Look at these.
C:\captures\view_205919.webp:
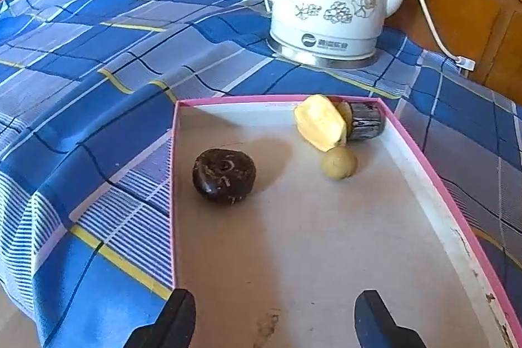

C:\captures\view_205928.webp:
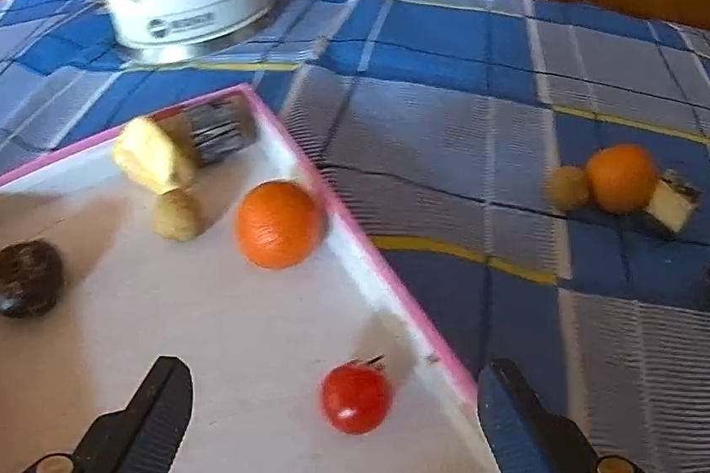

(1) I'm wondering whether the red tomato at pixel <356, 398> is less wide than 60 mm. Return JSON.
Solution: {"answer": true}
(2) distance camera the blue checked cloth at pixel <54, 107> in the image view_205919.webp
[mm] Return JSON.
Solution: {"answer_mm": 279}
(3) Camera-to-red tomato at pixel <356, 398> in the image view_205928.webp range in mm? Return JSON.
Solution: {"answer_mm": 171}
